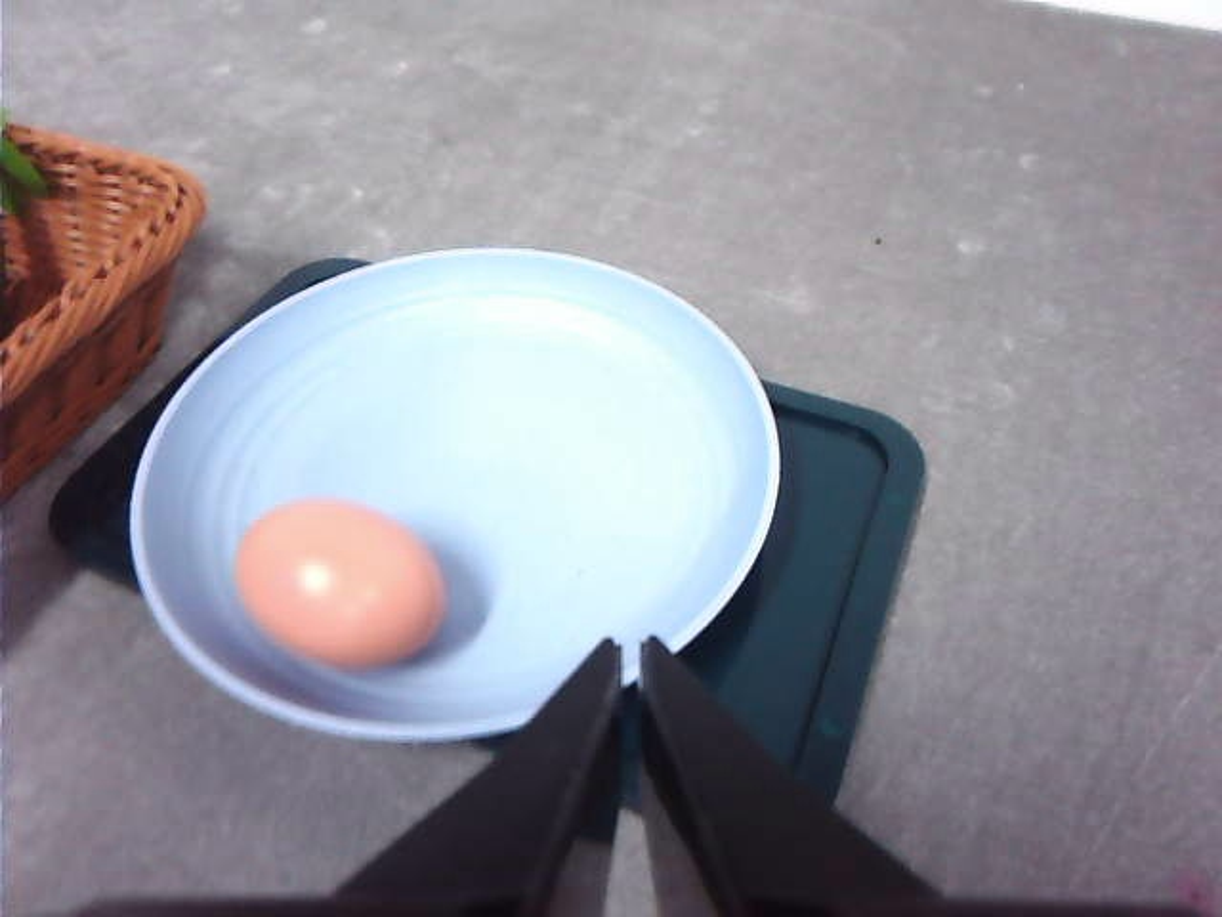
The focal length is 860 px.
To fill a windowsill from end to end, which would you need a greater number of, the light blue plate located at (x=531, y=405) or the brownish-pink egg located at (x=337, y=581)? the brownish-pink egg
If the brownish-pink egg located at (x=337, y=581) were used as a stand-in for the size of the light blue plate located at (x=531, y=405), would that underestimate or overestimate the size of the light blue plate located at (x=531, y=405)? underestimate
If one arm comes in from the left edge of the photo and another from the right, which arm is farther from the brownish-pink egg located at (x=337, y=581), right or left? right
